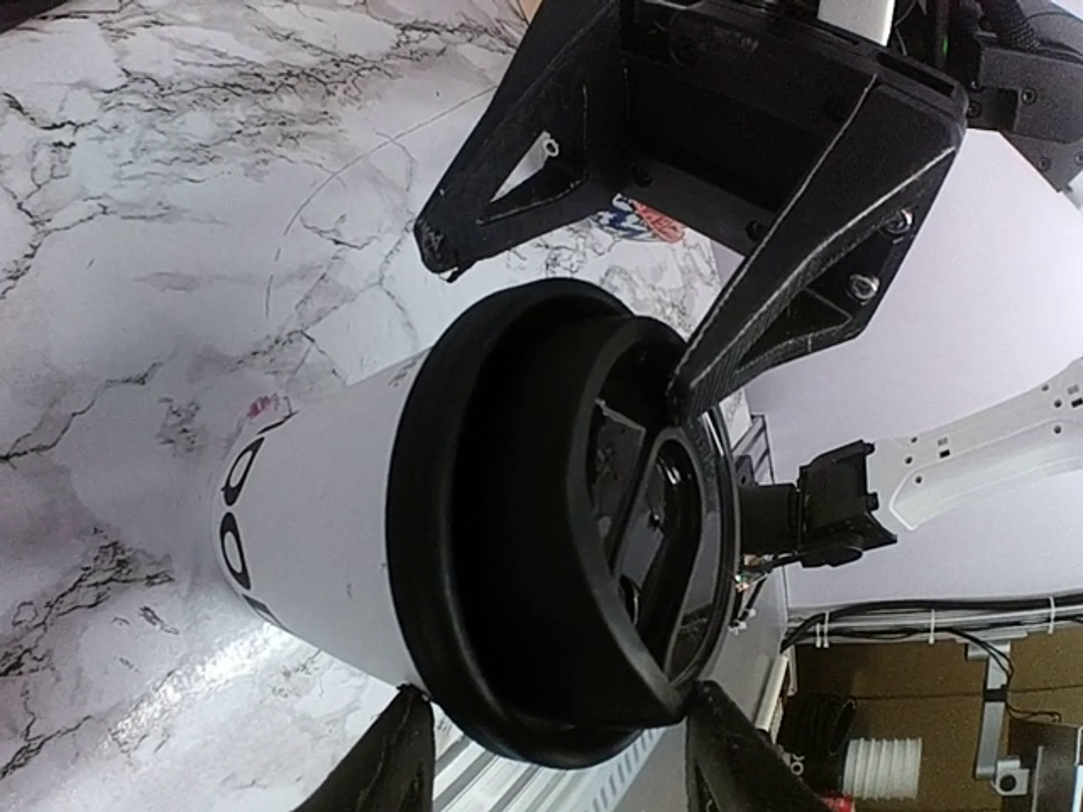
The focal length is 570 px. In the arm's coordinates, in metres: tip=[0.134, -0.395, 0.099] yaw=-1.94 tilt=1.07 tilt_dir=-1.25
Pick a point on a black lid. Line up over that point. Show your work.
Black lid: at (562, 523)
Where the gripper would land: (558, 714)
Error right in the picture ≈ -0.024 m
Error up in the picture ≈ 0.036 m
Picture right, in the arm's axes = (cos(yaw), sin(yaw)) = (cos(-1.94), sin(-1.94)) = (-0.361, -0.933)
Picture up, in the arm's axes = (-sin(yaw), cos(yaw)) = (0.933, -0.361)
Move = error right * picture right + error up * picture up = -0.024 * (-0.361, -0.933) + 0.036 * (0.933, -0.361) = (0.042, 0.009) m
Target = tip + move = (0.134, -0.395) + (0.042, 0.009) = (0.176, -0.386) m
Length of the move = sqrt(0.042^2 + 0.009^2) = 0.043 m
Lined up to begin with (within 0.02 m)? 0.043 >= 0.02, so no
